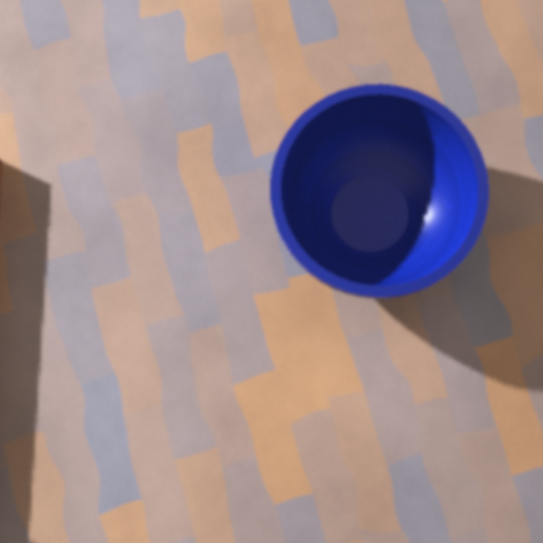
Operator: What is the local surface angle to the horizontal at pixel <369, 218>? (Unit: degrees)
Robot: Approx. 0 deg
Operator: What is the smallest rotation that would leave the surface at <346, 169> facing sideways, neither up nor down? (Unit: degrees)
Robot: Approx. 54 deg
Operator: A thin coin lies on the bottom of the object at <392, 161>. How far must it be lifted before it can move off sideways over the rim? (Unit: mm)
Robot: Approx. 34 mm
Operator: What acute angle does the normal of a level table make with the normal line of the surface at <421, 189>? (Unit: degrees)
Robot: Approx. 39 deg
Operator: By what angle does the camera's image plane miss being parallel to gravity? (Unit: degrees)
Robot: Approx. 78 deg
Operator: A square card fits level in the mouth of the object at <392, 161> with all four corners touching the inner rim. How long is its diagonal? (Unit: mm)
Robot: Approx. 74 mm
